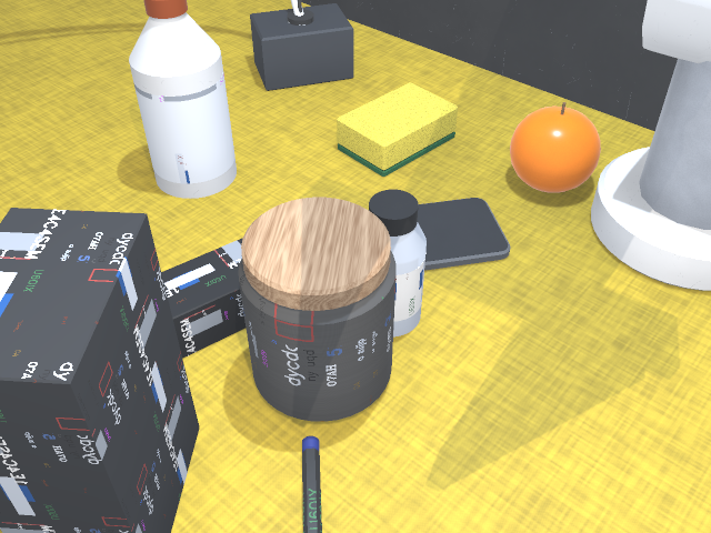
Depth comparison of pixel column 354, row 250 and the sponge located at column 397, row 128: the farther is the sponge located at column 397, row 128.
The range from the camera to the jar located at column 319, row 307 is 38 centimeters.
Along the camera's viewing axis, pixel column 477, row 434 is 44 centimeters out.
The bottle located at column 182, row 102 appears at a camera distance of 55 centimeters.
